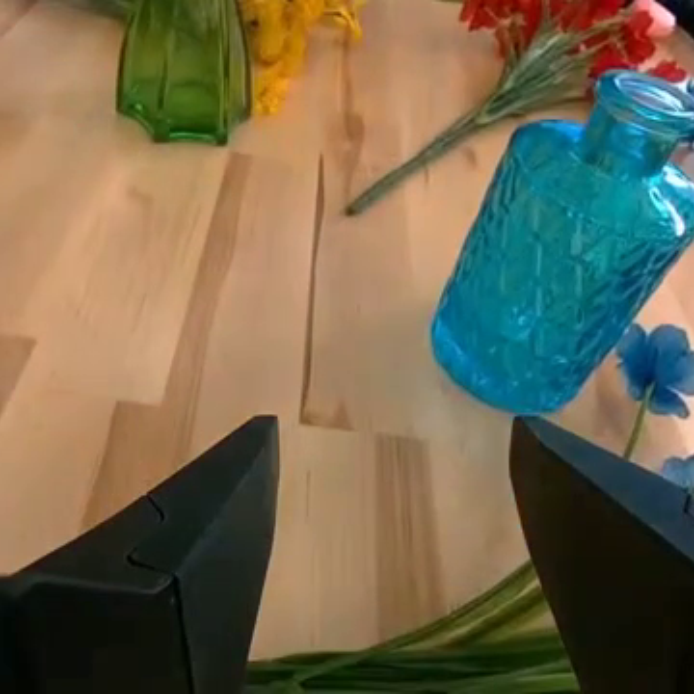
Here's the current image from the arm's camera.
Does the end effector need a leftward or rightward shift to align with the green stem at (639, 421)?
Right.

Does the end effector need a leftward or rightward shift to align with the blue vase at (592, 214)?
Right.

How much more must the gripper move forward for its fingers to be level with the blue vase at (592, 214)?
~7.8cm.

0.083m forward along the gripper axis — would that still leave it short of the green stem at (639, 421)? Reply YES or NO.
YES.

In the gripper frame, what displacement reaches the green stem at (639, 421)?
Right by 9.4cm, down by 5.1cm, forward by 10.6cm.

